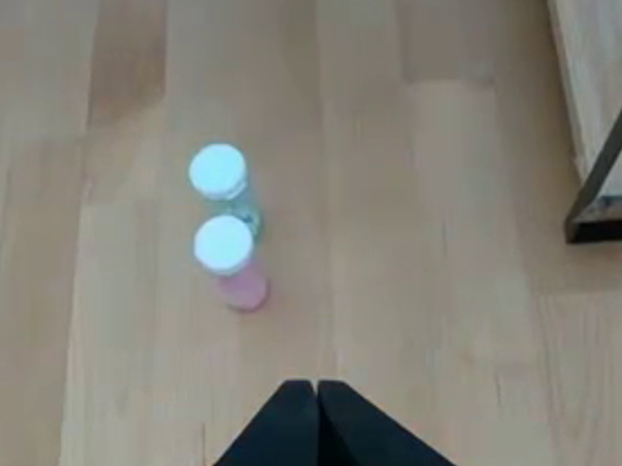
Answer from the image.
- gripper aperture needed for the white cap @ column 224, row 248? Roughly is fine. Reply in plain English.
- The white cap @ column 224, row 248 is roughly 1 inch across.
